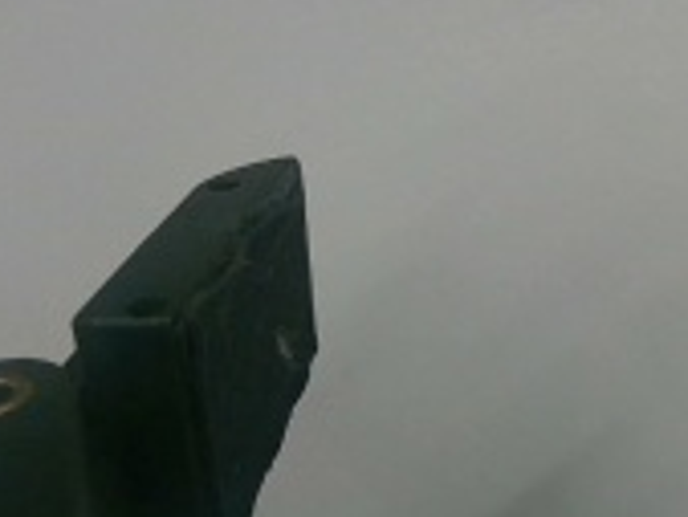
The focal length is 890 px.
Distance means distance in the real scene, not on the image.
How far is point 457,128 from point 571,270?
0.04 m

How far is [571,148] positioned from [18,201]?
113 millimetres

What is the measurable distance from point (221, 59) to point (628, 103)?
9.2 centimetres

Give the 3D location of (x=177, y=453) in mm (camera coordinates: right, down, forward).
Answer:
(-14, 17, 80)

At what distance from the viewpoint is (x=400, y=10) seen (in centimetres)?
21.1

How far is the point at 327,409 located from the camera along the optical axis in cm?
15.8

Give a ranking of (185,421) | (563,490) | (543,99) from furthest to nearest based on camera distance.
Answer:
(543,99) → (563,490) → (185,421)

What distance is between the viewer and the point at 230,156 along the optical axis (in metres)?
0.19

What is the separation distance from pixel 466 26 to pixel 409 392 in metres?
0.09

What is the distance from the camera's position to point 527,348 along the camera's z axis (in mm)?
159

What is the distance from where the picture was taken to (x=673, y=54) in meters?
0.19

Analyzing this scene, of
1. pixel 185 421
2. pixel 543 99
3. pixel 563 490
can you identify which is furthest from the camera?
pixel 543 99

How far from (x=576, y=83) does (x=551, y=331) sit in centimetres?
6.4

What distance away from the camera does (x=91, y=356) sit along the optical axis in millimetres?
79

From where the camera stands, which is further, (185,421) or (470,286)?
(470,286)

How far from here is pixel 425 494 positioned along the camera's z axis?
14.7 centimetres

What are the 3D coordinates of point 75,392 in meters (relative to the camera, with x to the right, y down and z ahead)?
(-0.022, 0.011, 0.080)

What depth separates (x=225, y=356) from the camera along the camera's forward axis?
0.276ft

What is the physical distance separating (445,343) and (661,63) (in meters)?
0.09

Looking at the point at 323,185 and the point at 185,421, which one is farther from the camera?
the point at 323,185

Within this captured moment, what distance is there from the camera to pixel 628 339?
6.17 inches

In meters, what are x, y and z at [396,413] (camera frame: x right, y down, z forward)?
(0.010, 0.027, 0.156)
